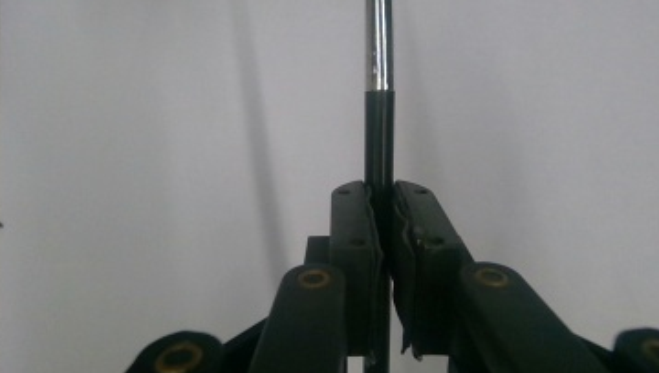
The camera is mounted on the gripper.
> Where along the depth axis is the white table @ (579, 106), counting from the camera?
about 19.5 cm
> Let me check the distance from the white table @ (579, 106) to the rod @ (378, 79).
about 16.0 cm
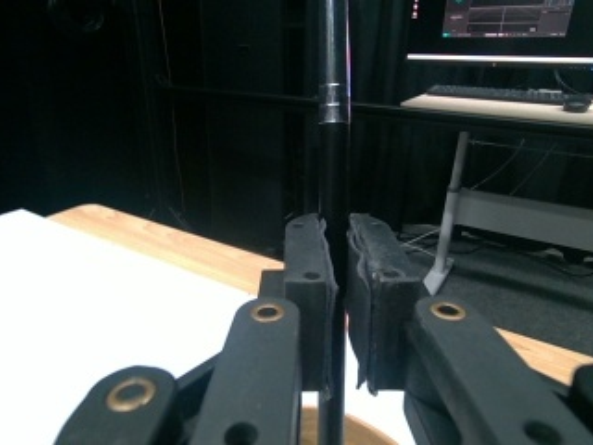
> Where along the depth axis is the spot at pixel (63, 303), counting from the camera?
about 37.3 cm
> Let me check the distance from the spot at pixel (63, 303) to the pen @ (334, 139).
about 37.0 cm
